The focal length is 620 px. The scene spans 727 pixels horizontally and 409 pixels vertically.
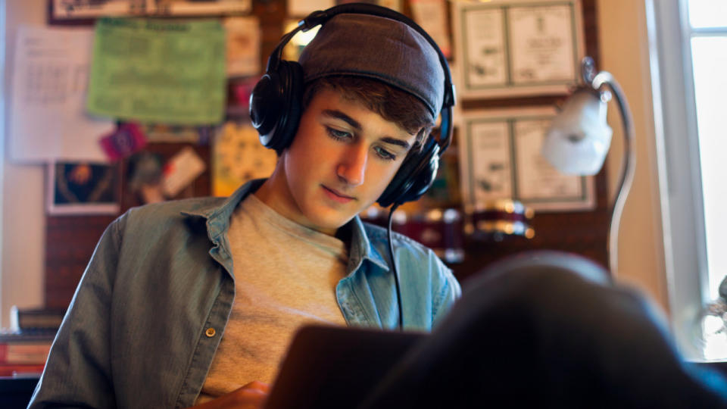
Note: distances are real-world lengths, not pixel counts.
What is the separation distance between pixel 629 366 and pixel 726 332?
1315 millimetres

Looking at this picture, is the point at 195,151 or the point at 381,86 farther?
the point at 195,151

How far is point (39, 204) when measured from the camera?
6.22 ft

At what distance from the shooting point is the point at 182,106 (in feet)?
6.26

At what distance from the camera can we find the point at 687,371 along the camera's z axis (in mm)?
257

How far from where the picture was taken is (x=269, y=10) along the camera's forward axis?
1.94 meters

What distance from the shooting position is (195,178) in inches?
74.7

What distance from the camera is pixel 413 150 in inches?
37.1

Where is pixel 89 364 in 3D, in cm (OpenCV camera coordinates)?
(-35, 21, 80)

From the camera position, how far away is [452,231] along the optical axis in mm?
1701

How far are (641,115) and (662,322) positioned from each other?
1772 millimetres

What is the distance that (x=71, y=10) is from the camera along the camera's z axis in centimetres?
194

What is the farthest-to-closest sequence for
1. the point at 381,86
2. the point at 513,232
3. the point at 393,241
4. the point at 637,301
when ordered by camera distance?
the point at 513,232, the point at 393,241, the point at 381,86, the point at 637,301

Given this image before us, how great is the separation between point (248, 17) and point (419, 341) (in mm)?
1782

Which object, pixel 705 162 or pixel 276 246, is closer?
pixel 276 246

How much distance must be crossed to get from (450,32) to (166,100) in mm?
902

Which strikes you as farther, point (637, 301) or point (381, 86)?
point (381, 86)

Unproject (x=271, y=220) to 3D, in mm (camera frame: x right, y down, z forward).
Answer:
(-143, 25, 963)

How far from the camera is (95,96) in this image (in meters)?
1.91

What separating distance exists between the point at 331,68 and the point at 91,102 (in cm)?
133

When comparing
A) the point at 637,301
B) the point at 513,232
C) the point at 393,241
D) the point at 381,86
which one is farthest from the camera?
the point at 513,232

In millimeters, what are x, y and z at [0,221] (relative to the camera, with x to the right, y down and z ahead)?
(-1109, 52, 1891)

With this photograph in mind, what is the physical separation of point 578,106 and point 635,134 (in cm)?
41
